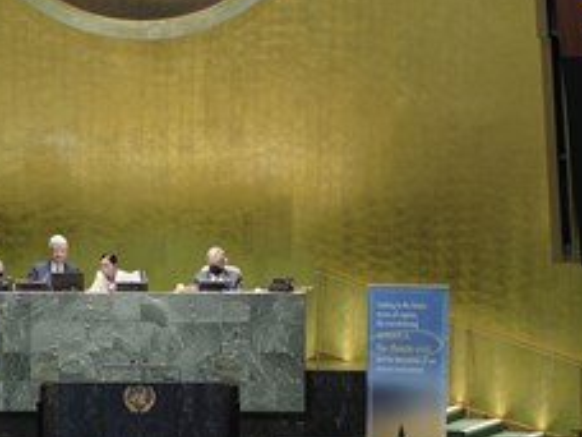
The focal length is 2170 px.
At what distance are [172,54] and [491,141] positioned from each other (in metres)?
2.96

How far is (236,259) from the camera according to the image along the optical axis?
19.5m

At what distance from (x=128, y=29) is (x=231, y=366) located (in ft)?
13.9

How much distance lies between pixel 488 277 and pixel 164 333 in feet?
13.2

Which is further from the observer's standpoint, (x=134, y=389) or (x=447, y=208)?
(x=447, y=208)

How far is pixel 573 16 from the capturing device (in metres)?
17.8

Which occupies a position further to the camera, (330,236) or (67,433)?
(330,236)

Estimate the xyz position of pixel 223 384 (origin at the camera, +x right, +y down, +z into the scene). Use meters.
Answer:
(-0.49, 1.20, 15.76)

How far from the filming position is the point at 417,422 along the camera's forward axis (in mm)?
16820

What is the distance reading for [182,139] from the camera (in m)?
19.6

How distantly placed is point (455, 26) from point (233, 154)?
2293 mm

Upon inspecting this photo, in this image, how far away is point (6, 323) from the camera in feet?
54.1

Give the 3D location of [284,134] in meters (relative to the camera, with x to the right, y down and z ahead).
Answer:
(-0.06, -0.76, 19.58)

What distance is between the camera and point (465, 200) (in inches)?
769

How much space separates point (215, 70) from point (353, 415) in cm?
410

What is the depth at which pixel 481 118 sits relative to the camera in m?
19.5

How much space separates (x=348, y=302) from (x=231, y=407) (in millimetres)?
4016

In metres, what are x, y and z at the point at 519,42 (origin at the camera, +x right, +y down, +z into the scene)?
(2.03, -1.57, 19.47)

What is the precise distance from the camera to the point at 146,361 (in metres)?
16.5

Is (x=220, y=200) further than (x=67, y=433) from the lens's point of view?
Yes

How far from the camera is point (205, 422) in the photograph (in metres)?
15.6
